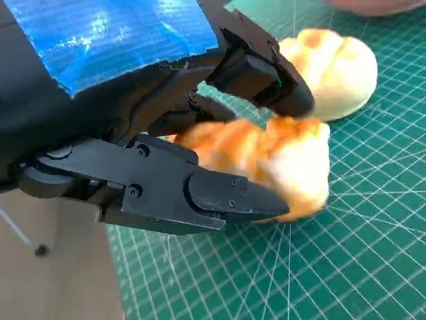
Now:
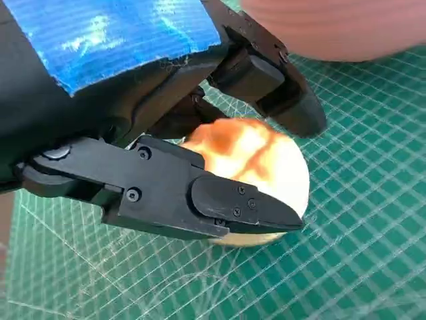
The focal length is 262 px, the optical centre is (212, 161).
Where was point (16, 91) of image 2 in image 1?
on the gripper
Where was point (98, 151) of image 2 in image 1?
on the gripper
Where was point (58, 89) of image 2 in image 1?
on the gripper
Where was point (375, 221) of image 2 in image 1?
out of view
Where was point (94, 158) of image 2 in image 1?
on the gripper
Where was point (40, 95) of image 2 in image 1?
on the gripper
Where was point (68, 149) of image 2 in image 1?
on the gripper
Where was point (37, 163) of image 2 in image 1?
on the gripper
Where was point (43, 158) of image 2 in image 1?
on the gripper
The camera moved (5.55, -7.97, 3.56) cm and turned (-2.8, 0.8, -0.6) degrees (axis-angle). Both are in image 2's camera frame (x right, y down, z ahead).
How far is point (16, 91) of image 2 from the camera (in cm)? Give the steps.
In image 1: it moves with the camera, so can't triangulate
Estimated depth: about 5.1 cm
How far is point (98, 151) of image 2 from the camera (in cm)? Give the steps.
In image 1: it moves with the camera, so can't triangulate
Estimated depth: about 6.8 cm
